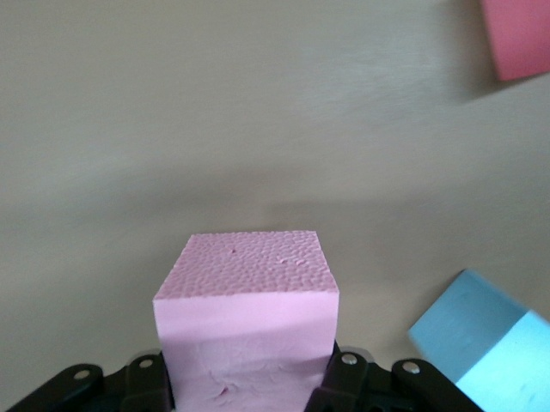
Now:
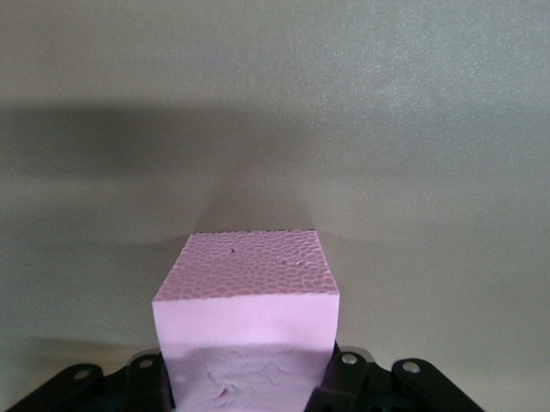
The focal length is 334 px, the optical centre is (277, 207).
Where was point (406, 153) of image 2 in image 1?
hidden
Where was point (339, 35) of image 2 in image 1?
[115, 258]
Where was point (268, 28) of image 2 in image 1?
[75, 267]
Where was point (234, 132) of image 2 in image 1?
[79, 325]
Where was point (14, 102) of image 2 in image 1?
out of view
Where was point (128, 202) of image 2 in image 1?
[34, 382]
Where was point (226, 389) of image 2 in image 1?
moved
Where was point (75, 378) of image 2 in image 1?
on the gripper
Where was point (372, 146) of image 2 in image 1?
hidden
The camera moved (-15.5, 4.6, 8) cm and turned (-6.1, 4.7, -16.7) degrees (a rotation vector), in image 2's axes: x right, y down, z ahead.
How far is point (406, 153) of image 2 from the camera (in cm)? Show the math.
Same point in image 1: hidden, so can't triangulate
Estimated depth ≈ 15.0 cm
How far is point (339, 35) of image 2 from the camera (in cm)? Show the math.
Same point in image 1: (115, 258)
Lens distortion: small
Without the rotation = (115, 258) rotated by (6.1, -4.7, 16.7) degrees = (77, 169)
Shift in x = 77 − 339 = -262 px
Pixels from centre = 77 − 277 = -200 px
Depth = (focal length × move right − pixels from centre × move ahead) ÷ shift = (334 × (-15.5) − (-200) × 8) ÷ (-262) = (-5177 − (-1600)) ÷ (-262) = -3577 ÷ (-262) = 13.7 cm
